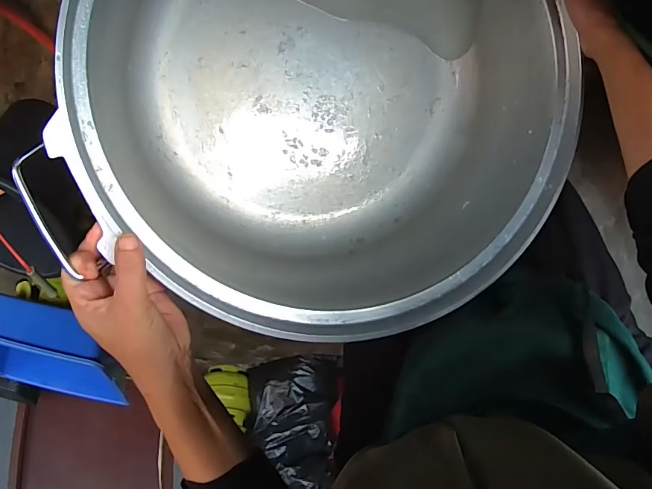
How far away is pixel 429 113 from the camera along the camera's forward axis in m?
0.548

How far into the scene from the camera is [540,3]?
1.301 ft

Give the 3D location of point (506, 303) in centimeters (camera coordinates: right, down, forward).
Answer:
(16.0, 5.6, 38.8)

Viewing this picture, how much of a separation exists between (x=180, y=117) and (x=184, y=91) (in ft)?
0.096

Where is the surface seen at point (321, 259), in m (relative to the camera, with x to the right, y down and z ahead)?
(-0.005, 0.016, 0.500)

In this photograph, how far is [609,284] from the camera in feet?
1.341

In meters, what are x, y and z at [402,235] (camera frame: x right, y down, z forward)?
(0.088, -0.011, 0.530)

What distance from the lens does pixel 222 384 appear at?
1860mm

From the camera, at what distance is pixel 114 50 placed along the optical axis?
1.236ft

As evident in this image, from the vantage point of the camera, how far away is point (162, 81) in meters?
0.447

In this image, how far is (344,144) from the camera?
526 mm

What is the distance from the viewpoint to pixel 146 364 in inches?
12.05

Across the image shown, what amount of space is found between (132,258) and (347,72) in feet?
1.116

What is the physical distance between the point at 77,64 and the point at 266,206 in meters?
0.274

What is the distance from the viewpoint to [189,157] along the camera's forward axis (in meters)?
0.478
